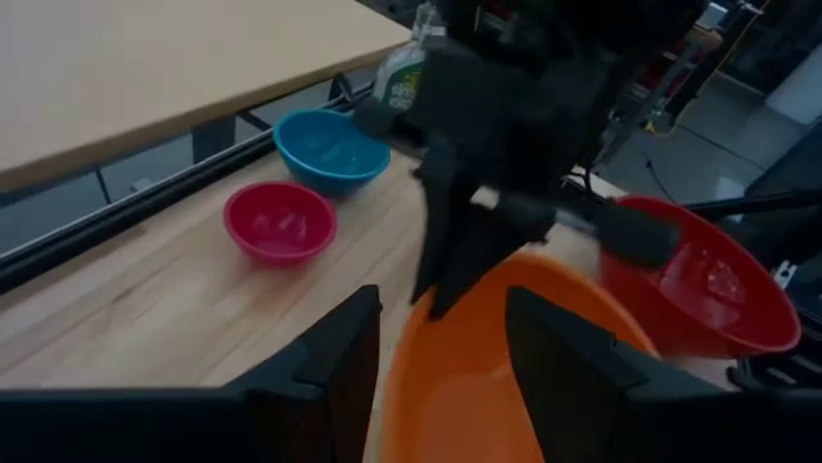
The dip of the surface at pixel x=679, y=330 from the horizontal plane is 76°.
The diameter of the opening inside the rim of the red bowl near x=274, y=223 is 0.107 metres.
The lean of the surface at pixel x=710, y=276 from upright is 43°.
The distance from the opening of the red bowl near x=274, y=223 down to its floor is 0.051 metres.
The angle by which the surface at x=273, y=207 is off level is 48°.
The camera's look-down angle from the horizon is 43°.
